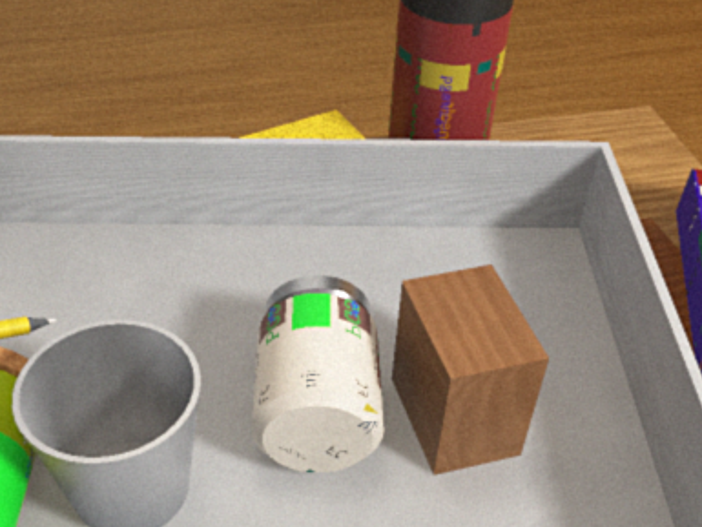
lens-to-surface at (x=2, y=90) distance: 95 in
Distance (the surface at (x=391, y=345), the surface at (x=505, y=453)): 4 in
the surface at (x=505, y=453) camera range: 20 in
camera range to the surface at (x=272, y=303): 20 in
the surface at (x=422, y=358) depth: 19 in
the surface at (x=391, y=345) distance from viewpoint: 22 in
